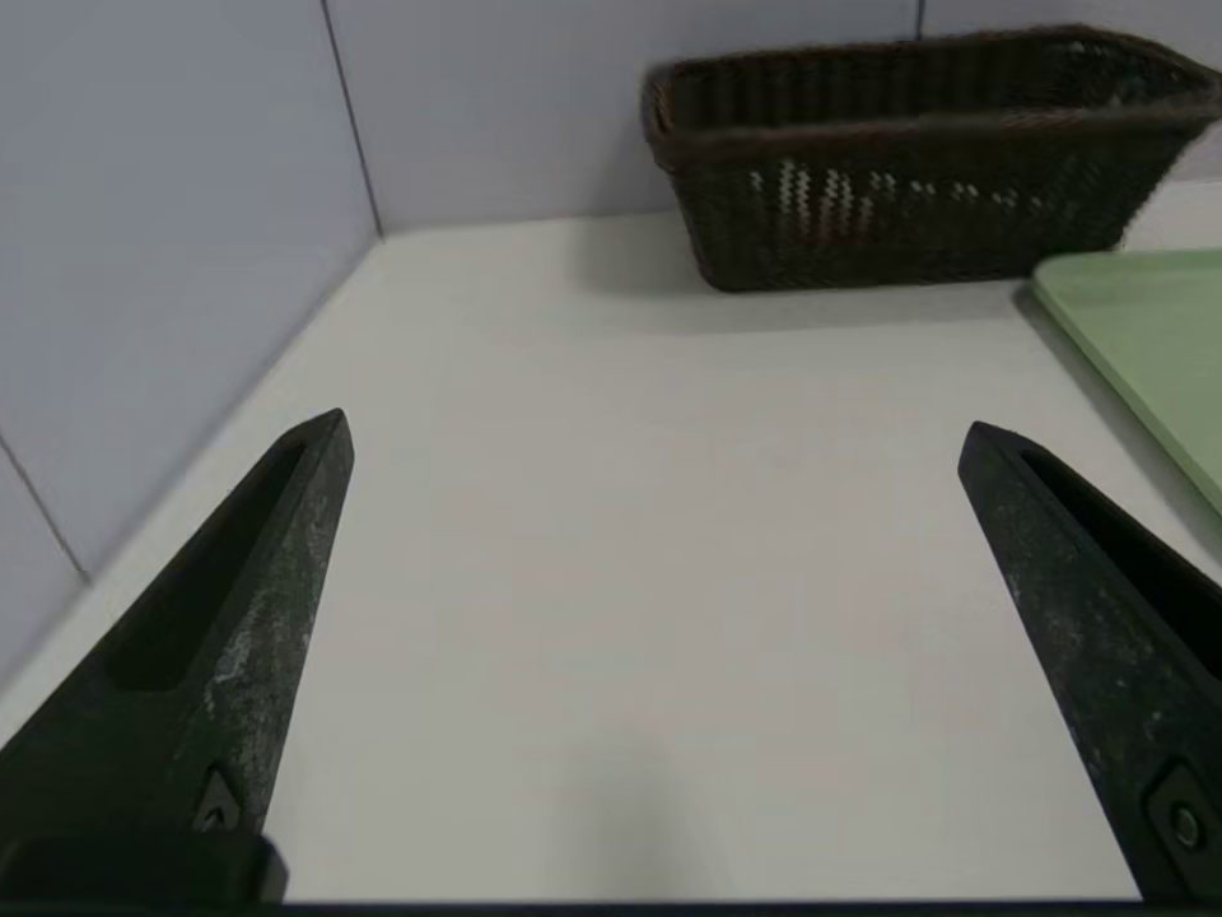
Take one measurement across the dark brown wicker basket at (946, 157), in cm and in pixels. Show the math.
Real size ≈ 25.3 cm
Edges: (673, 182), (1195, 138)
Apparent size = √((1195 − 673)² + (182 − 138)²) = 524 px
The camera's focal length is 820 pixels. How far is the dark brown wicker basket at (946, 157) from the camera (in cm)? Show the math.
Depth = focal length × real size / apparent size = 820 × 25.3 / 524 = 39.6 cm
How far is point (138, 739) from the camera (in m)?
0.07
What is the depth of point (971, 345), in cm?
40.9
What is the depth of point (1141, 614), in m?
0.08
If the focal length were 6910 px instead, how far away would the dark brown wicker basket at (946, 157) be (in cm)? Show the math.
Depth = focal length × real size / apparent size = 6910 × 25.3 / 524 = 333.6 cm
